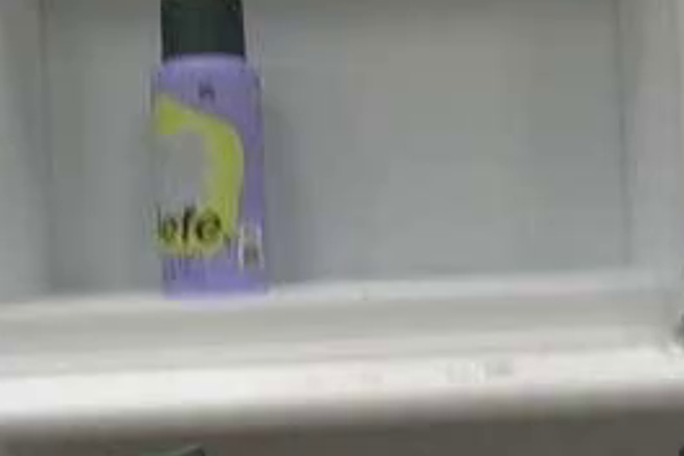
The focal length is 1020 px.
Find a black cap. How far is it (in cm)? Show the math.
Pixel: (200, 22)
Opposite edges: (160, 25), (241, 22)
Apparent size = sqrt((241 - 160)**2 + (25 - 22)**2) = 81 px
Actual size ~ 3.1 cm
Distance = focal length * actual size / apparent size = 1020 * 3.1 / 81 = 39.0 cm
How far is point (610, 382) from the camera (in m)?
0.326
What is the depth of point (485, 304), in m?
0.359
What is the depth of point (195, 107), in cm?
38.5
